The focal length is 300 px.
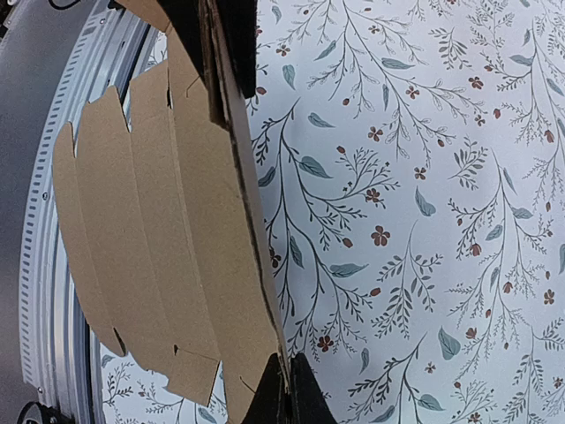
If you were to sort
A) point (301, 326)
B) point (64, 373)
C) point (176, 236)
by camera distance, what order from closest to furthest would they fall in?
point (176, 236) → point (301, 326) → point (64, 373)

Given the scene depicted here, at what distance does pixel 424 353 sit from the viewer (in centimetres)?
22.9

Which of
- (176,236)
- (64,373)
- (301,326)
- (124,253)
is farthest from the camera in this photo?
(64,373)

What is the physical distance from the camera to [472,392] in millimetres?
215

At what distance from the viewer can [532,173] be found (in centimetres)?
23.4

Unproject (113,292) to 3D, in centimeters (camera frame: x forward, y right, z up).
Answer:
(24.4, -16.0, -7.7)

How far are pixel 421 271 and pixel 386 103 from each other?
15.9 cm

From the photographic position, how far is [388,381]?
0.230 metres

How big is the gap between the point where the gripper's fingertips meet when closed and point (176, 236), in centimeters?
14.0

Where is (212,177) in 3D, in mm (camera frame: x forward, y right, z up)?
(176, -43, 19)

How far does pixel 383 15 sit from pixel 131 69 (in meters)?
0.312

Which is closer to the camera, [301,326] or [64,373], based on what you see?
[301,326]

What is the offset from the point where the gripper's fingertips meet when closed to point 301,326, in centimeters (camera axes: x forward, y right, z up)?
(15.6, 1.4, -4.8)

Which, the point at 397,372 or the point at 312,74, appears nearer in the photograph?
the point at 397,372

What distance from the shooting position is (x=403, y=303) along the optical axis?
23.9 centimetres

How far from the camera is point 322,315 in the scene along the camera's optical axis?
0.248 metres

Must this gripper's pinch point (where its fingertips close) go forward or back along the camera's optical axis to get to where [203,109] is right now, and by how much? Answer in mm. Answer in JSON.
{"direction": "forward", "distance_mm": 82}

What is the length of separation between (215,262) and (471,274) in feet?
0.721

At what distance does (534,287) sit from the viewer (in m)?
0.219

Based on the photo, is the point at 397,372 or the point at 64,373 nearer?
the point at 397,372

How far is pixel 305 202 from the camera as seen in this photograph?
0.264m

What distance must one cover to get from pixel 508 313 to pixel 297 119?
0.277 metres

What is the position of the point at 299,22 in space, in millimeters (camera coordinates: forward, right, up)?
(292, 17, 210)

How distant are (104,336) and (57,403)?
6.90 inches

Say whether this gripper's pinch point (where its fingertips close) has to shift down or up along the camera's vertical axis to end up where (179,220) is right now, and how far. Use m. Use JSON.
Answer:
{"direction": "up", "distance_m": 0.046}

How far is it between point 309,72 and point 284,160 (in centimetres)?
9.6

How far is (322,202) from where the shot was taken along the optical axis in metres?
0.261
